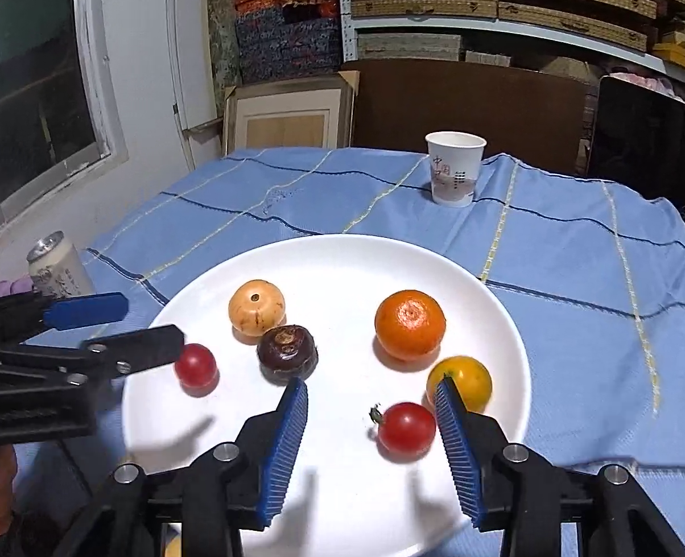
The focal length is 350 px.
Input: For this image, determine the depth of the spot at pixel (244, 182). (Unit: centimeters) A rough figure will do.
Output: 54
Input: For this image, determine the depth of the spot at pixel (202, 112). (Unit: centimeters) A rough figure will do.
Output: 140
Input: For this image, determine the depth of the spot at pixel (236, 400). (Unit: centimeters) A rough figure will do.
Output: 21
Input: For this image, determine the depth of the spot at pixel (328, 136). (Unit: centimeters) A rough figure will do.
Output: 127
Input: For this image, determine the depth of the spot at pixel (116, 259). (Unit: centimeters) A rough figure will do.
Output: 39
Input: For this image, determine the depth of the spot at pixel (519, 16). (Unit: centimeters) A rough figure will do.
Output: 80
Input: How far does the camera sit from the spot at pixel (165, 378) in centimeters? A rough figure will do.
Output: 21
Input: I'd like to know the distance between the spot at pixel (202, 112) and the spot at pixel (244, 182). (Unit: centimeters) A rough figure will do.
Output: 117
